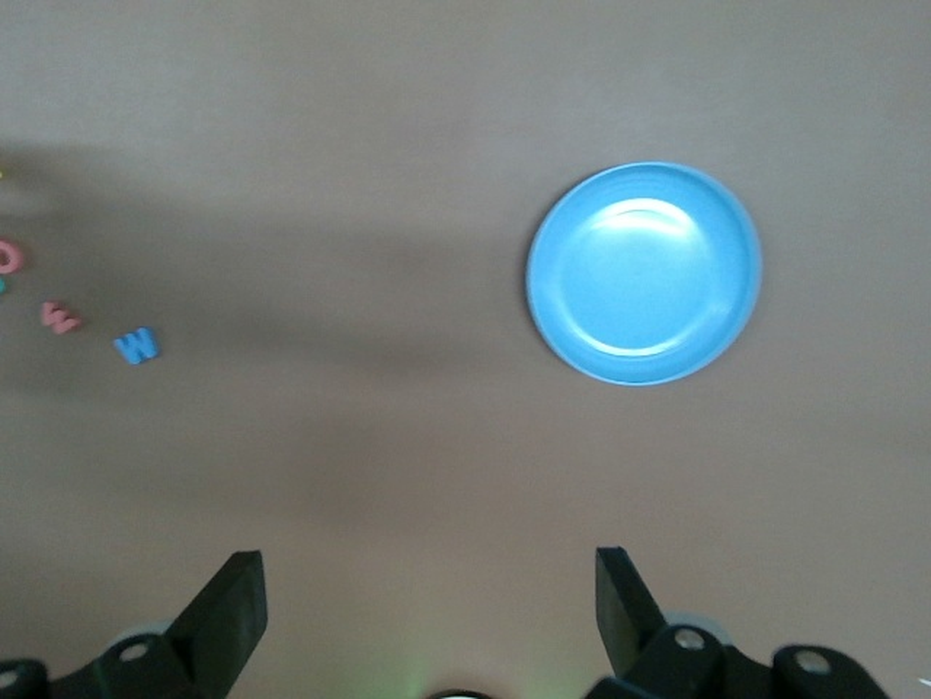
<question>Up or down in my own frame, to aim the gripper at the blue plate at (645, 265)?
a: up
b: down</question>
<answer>a</answer>
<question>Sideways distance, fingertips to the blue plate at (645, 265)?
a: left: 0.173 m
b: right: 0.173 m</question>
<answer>b</answer>
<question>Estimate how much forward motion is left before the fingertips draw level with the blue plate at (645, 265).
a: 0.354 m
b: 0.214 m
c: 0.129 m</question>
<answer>a</answer>
